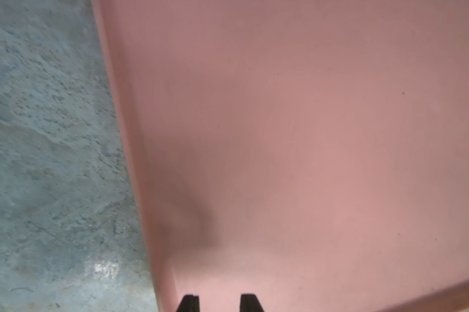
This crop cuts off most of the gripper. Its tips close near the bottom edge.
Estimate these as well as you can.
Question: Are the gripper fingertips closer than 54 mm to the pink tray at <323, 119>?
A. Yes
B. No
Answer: B

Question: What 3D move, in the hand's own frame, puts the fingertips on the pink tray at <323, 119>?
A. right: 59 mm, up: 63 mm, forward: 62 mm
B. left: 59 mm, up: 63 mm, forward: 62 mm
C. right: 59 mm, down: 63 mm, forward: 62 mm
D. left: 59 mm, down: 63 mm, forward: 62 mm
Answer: A

